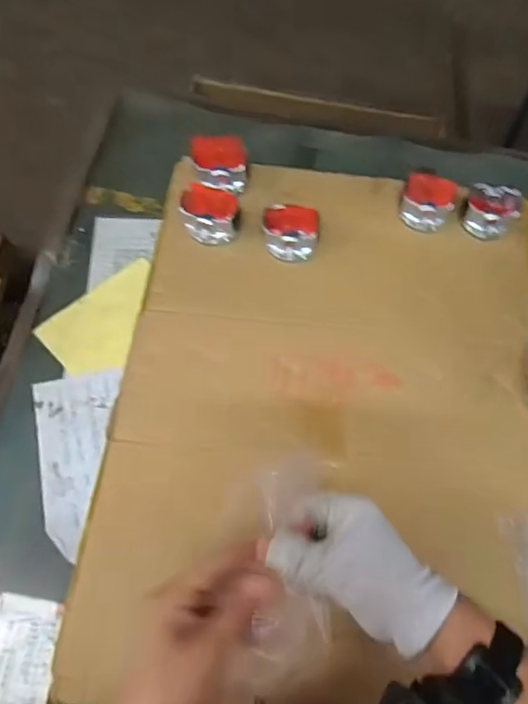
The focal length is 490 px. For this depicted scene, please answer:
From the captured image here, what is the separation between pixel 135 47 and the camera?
1996 mm

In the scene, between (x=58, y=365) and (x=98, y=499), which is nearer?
(x=98, y=499)

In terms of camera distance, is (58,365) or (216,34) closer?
(58,365)

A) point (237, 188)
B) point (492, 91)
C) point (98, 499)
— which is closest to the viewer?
point (98, 499)

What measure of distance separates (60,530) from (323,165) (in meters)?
0.595

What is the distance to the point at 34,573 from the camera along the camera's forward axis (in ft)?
1.740

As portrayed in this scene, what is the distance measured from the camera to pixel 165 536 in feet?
1.702

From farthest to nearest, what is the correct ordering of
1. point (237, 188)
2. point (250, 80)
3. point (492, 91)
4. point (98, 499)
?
1. point (250, 80)
2. point (492, 91)
3. point (237, 188)
4. point (98, 499)

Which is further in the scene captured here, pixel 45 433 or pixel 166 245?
pixel 166 245

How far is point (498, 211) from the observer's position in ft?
2.052

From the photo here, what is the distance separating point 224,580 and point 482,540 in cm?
30.0

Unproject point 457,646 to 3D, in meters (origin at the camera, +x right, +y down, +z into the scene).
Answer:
(0.123, 0.188, 0.284)

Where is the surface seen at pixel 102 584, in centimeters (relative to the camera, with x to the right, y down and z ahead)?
(-15.9, 23.5, 50.3)

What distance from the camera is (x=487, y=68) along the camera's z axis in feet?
5.953

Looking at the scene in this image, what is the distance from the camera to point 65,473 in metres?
0.560

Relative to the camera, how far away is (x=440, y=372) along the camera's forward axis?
22.15 inches

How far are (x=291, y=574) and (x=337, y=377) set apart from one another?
11.73 inches

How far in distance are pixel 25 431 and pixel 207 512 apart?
0.221 meters

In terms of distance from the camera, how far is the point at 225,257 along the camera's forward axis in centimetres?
66.6

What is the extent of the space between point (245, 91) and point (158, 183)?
54.4cm

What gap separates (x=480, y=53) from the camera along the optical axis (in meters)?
1.798

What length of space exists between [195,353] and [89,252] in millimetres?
200

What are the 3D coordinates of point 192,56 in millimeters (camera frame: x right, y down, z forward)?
(-256, -1113, 2034)
